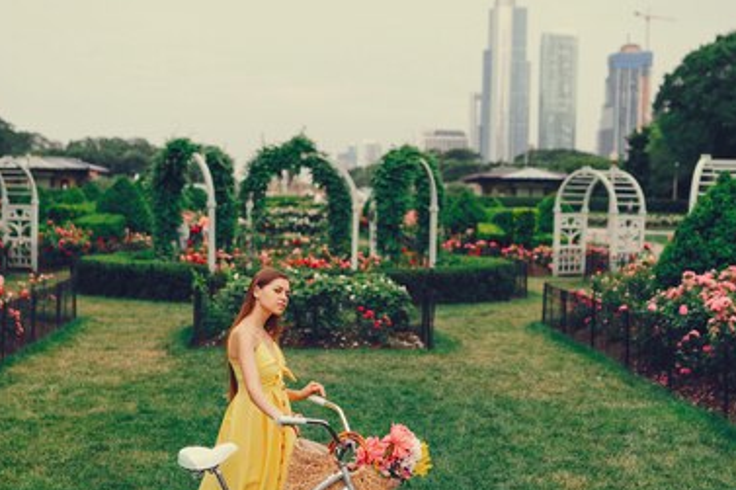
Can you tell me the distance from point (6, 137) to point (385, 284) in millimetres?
61429

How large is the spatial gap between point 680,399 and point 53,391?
22.9 ft

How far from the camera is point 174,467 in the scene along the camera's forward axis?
722cm

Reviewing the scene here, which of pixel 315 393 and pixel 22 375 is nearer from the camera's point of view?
pixel 315 393

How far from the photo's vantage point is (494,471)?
287 inches

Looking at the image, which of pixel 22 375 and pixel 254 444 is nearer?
pixel 254 444

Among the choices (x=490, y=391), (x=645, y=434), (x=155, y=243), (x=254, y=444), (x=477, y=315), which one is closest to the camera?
(x=254, y=444)

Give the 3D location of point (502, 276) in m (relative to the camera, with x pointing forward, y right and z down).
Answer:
(19.79, 2.92, 0.68)

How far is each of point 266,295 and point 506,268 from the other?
15672mm

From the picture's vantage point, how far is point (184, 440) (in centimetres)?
805

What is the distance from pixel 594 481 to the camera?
7.09 m

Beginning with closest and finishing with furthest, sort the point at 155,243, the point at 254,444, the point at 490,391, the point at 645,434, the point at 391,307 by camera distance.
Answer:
the point at 254,444, the point at 645,434, the point at 490,391, the point at 391,307, the point at 155,243

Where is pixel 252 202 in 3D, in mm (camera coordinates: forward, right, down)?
(18794, -2361, -871)

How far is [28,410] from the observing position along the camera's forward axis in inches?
357

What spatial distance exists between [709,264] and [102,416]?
26.0 ft

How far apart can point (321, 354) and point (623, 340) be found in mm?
4323

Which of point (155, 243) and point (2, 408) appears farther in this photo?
point (155, 243)

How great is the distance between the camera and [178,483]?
22.3 feet

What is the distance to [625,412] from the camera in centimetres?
946

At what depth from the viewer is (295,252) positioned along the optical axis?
18.8 meters

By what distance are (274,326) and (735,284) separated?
7957 millimetres

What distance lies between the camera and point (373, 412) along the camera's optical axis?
362 inches

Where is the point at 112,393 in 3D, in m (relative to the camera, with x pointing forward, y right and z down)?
(9.96, -2.81, 1.63)
